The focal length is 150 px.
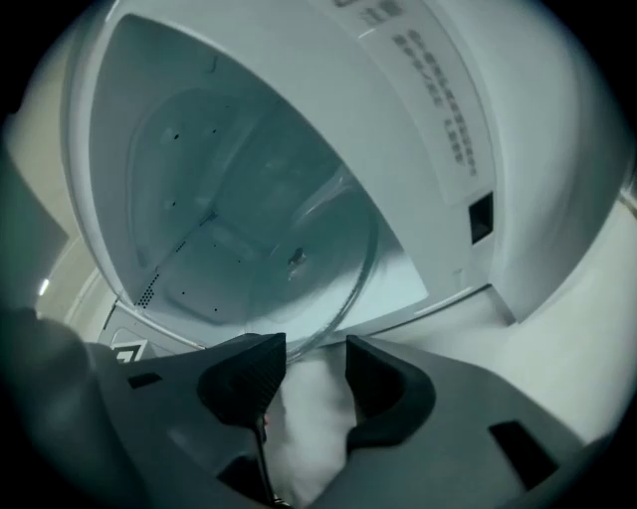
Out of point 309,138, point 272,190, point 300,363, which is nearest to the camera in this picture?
point 300,363

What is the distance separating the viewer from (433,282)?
0.071 m

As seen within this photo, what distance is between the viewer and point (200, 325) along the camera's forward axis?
210 mm

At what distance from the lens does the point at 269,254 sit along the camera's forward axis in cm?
36.6

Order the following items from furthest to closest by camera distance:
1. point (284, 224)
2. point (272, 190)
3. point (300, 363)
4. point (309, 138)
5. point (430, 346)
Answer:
point (284, 224), point (272, 190), point (309, 138), point (300, 363), point (430, 346)

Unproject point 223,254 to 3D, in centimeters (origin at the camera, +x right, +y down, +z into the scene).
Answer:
(-21.4, -1.3, 30.3)

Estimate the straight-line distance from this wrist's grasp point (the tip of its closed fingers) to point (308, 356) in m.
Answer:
0.091

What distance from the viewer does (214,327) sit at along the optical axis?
8.92 inches

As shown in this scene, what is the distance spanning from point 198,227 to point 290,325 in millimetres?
293

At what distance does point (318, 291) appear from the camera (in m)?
0.165

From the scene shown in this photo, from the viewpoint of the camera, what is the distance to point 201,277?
0.251 meters

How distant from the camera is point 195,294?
23.0 cm

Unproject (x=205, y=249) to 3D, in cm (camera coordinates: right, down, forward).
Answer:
(-24.1, -2.3, 27.5)

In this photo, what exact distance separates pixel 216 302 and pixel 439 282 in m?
0.332

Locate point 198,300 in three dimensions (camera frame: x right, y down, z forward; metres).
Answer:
(-0.224, 0.076, 0.230)

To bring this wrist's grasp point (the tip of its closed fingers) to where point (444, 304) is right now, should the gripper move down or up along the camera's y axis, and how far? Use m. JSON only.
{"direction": "up", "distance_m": 0.021}

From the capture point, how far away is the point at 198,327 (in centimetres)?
20.5

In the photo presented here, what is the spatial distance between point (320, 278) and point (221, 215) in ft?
0.996

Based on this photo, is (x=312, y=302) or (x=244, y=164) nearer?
(x=312, y=302)

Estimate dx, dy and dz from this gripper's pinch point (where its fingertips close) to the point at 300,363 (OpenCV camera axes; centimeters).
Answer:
(-1.8, 8.1, 6.4)

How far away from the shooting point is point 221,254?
299 millimetres

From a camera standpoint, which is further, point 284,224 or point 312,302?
point 284,224

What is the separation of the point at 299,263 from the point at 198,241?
23.4cm

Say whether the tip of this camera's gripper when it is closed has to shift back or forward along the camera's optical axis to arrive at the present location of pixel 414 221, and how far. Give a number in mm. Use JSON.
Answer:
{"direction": "back", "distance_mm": 58}

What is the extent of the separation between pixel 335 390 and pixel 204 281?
0.947 ft

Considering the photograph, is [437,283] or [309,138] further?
[309,138]

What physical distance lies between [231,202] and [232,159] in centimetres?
9.4
